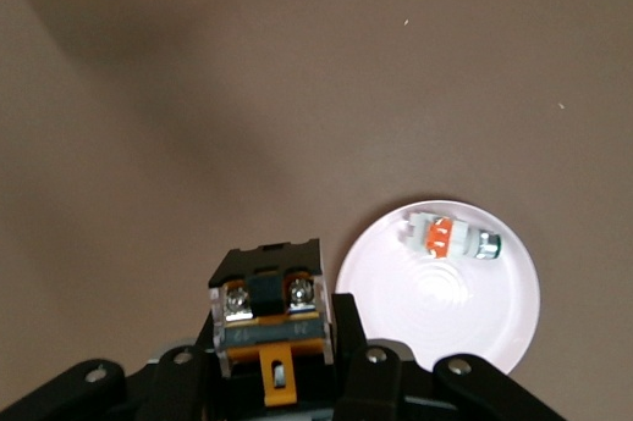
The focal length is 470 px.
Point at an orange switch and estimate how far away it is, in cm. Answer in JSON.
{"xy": [269, 309], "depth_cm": 11.7}
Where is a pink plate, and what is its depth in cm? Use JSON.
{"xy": [462, 320], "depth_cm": 44.2}
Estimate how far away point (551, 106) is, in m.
0.445
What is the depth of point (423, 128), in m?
0.443
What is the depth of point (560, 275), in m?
0.445
